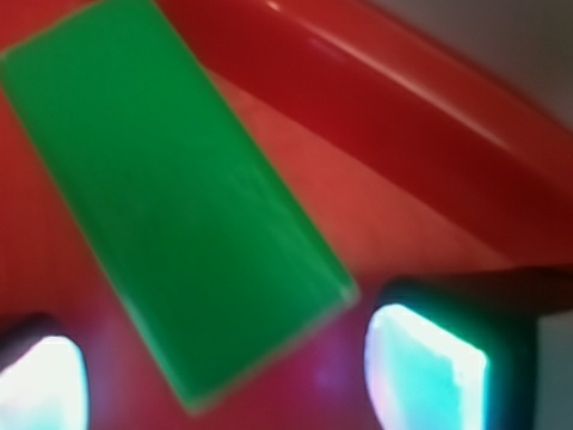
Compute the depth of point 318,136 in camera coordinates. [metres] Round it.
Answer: 0.08 metres or so.
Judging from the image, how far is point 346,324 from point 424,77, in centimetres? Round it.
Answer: Close to 4 centimetres.
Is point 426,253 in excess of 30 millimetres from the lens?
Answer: yep
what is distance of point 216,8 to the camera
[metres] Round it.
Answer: The depth is 0.07 metres.
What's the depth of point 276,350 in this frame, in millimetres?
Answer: That's 52 millimetres.
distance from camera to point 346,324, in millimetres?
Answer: Close to 71 millimetres.
